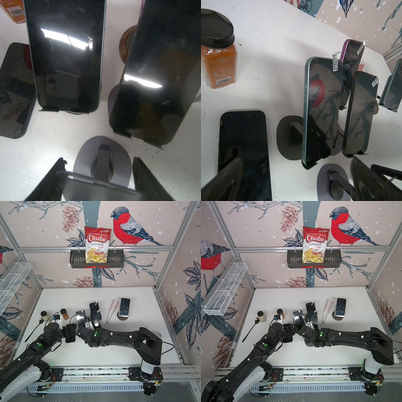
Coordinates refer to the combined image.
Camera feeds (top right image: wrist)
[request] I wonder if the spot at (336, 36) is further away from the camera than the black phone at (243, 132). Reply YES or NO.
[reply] YES.
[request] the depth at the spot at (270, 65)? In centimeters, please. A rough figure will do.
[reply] 27 cm.
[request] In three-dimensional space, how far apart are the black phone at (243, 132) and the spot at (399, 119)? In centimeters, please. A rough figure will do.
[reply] 61 cm.
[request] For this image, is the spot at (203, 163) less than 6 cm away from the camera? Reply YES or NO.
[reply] NO.
